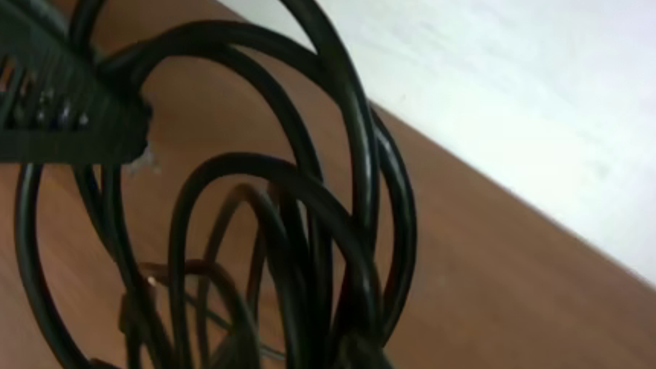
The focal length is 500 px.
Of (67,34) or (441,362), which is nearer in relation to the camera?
(67,34)

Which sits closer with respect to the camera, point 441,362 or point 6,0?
point 6,0

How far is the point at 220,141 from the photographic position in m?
0.640

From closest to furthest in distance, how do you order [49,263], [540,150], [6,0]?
[6,0]
[49,263]
[540,150]

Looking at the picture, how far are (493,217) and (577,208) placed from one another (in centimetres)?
10.3

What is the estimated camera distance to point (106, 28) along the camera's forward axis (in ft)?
2.484

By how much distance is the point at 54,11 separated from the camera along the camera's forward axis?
0.419ft

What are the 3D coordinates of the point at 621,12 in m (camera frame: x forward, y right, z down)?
(0.507, 0.297, -0.174)

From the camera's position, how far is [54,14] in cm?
12.8

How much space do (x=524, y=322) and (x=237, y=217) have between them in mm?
333

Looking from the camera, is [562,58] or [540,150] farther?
[540,150]

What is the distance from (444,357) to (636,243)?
0.298 m

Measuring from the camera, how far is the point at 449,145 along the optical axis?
0.718m

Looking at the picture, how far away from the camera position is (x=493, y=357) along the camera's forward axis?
511 millimetres

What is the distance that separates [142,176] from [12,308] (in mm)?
196

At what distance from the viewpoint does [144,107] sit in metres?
0.137

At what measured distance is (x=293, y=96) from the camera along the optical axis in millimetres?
736

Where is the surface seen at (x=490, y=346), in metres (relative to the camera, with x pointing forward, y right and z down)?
(0.518, 0.165, 0.166)

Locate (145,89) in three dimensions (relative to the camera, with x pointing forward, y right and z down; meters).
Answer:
(0.678, -0.256, -0.134)

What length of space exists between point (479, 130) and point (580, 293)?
0.768 ft

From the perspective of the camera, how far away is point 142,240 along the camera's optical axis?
51.4cm

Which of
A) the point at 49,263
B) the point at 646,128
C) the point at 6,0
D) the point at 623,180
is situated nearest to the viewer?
the point at 6,0

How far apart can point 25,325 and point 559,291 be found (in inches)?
21.99
